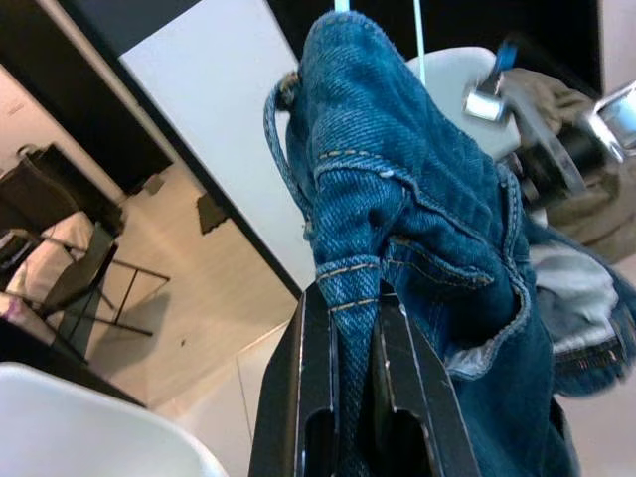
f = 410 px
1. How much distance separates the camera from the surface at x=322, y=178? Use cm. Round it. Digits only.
9
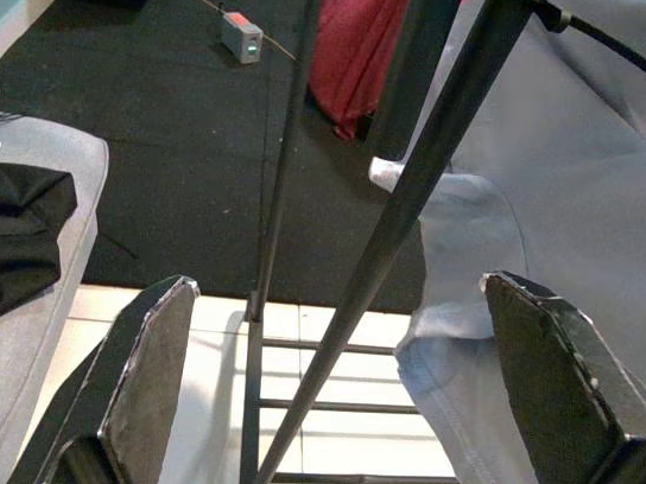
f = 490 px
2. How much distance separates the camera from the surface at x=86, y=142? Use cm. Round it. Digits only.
81
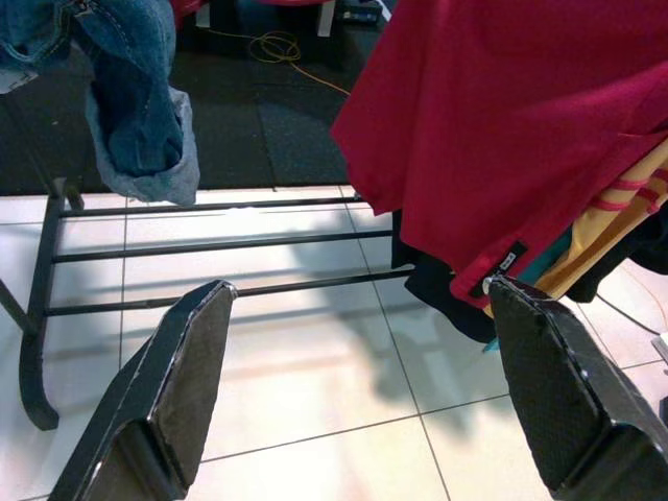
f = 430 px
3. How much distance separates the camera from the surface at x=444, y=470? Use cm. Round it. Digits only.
87
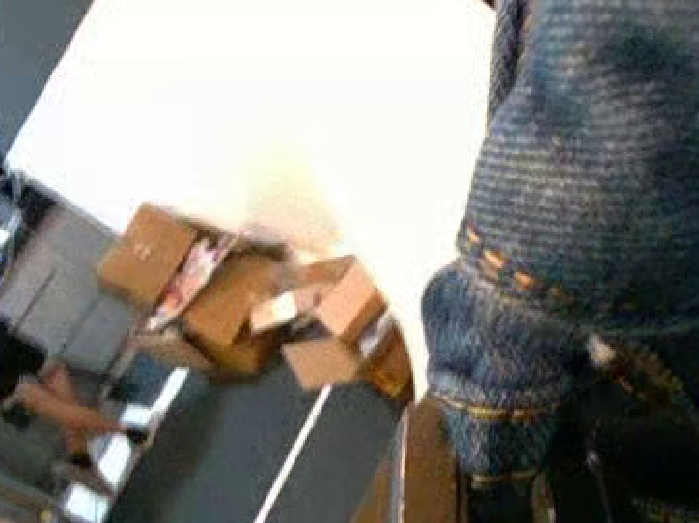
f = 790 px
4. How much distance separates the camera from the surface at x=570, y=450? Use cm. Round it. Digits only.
8
